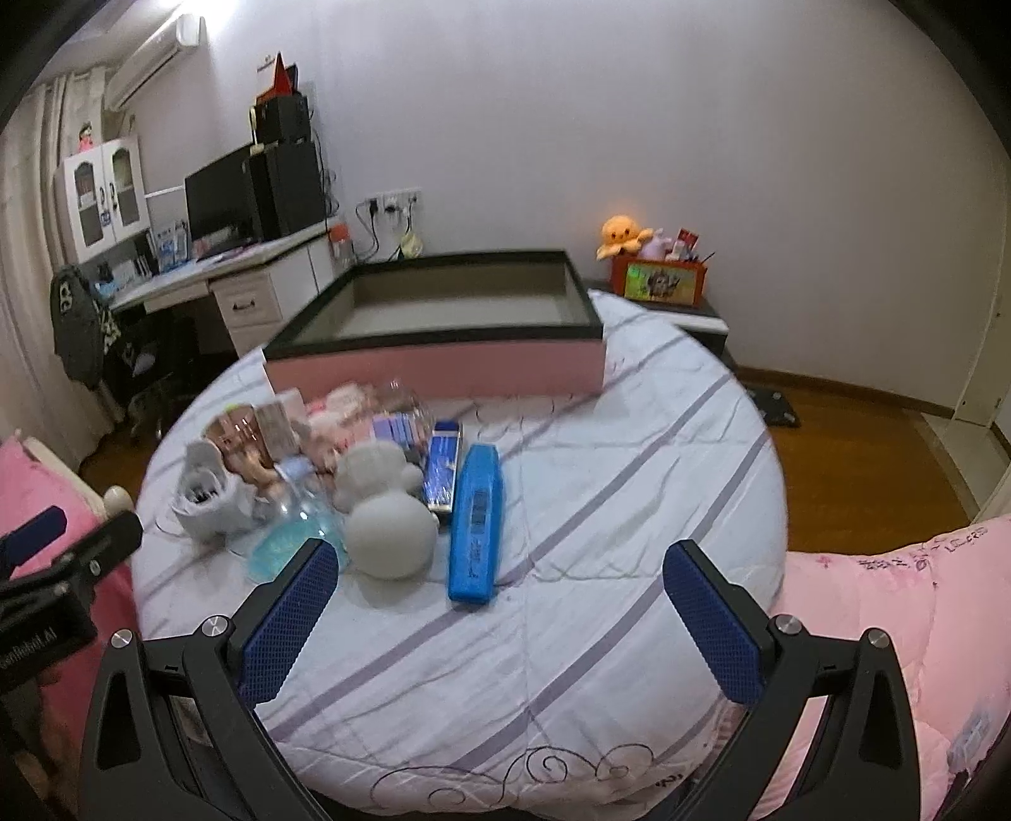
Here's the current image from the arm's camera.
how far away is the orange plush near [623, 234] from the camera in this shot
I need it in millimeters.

1138

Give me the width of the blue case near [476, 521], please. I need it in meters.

0.027

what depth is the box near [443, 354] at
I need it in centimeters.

28.2

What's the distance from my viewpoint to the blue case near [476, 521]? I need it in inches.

7.8

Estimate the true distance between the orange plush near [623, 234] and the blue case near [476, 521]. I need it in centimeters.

125.5

